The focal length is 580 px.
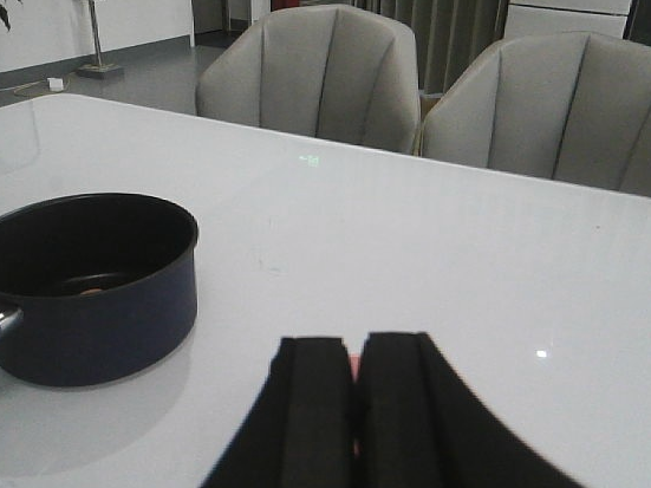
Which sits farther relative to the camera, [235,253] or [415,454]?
[235,253]

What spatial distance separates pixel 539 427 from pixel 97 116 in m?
0.883

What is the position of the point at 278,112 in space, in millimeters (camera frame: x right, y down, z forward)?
(-103, -285, 1258)

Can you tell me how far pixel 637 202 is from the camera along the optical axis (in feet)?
2.563

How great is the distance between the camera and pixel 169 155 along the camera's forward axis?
2.872 feet

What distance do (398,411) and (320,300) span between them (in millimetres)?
467

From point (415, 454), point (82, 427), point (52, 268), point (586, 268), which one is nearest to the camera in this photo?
point (415, 454)

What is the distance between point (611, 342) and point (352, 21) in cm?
89.7

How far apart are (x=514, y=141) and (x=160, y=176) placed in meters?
0.664

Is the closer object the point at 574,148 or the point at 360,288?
the point at 360,288

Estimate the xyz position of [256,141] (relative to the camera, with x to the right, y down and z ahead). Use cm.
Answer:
(-11.1, -16.7, 94.1)

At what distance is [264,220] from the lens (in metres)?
0.699

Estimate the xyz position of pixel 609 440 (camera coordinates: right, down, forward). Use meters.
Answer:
(0.200, 0.138, 0.415)

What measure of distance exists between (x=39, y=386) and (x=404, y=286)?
1.072 feet

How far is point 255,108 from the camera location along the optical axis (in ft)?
4.102

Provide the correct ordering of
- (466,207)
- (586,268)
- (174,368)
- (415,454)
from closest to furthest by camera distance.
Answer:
1. (415,454)
2. (174,368)
3. (586,268)
4. (466,207)

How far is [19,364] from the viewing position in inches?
16.89

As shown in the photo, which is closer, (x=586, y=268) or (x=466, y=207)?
(x=586, y=268)

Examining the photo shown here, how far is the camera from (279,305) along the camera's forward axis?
0.544 meters

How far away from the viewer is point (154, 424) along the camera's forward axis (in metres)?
0.413

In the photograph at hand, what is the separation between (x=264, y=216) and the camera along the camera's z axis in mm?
705

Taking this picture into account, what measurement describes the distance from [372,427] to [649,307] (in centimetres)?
56.8

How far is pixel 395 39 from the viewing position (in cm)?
114.5
